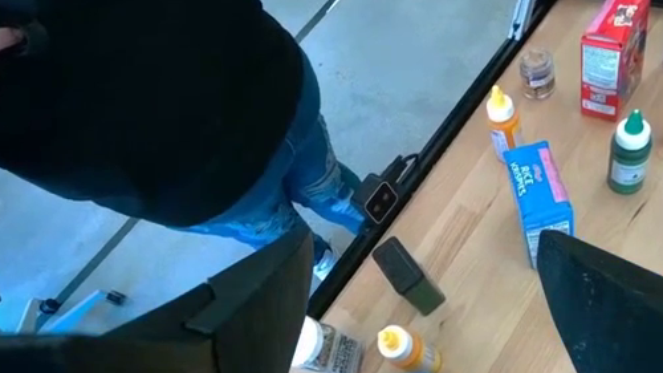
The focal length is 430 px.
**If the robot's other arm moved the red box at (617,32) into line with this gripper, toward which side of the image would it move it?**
Left

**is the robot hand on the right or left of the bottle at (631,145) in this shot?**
Left

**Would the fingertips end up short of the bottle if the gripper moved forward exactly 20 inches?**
Nope

